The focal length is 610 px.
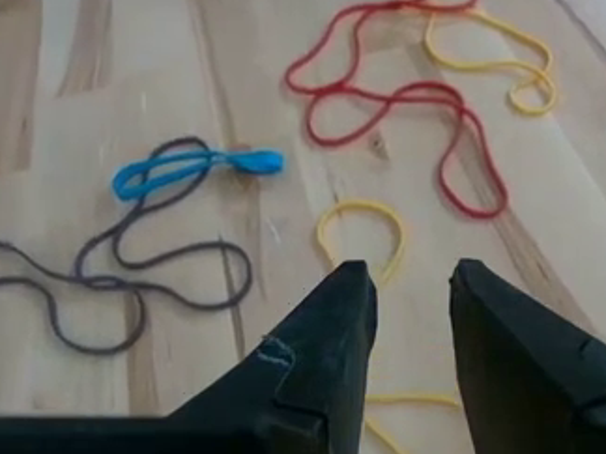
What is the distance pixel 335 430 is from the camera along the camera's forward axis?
0.06 metres

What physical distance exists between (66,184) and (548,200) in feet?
0.76

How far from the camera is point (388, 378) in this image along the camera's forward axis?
9.27 inches

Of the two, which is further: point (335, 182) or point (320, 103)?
point (320, 103)

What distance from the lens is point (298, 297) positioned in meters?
0.26

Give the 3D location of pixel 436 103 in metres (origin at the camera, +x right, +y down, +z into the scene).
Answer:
(0.070, -0.065, 0.311)

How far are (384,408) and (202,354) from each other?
0.07m

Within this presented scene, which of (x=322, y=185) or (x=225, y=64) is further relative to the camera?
(x=225, y=64)

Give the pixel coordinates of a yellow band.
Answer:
(363, 236)

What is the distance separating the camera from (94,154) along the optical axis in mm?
319

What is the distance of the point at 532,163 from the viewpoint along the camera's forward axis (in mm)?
283

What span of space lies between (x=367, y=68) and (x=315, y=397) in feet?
0.96

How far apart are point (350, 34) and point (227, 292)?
0.17 metres

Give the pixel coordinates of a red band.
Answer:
(393, 99)

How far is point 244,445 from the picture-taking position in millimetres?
35

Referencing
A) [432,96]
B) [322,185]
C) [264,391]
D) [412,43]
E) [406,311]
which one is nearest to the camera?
[264,391]

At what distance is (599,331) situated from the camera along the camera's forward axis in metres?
0.23

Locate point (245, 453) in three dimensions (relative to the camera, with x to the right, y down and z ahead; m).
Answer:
(-0.003, 0.013, 0.035)

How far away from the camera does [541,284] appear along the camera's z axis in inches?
9.76
